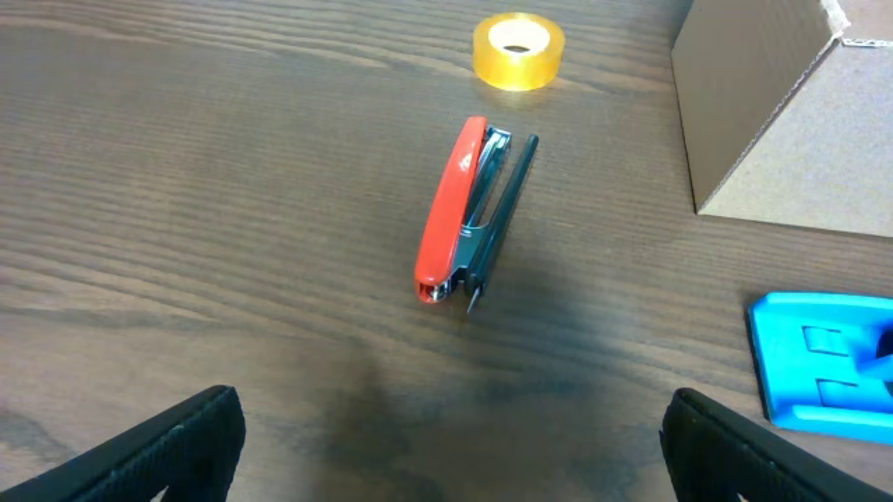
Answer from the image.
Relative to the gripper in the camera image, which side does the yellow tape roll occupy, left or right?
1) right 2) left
1
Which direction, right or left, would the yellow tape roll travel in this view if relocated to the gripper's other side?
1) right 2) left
2
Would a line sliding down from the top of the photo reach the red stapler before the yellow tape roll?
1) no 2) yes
1
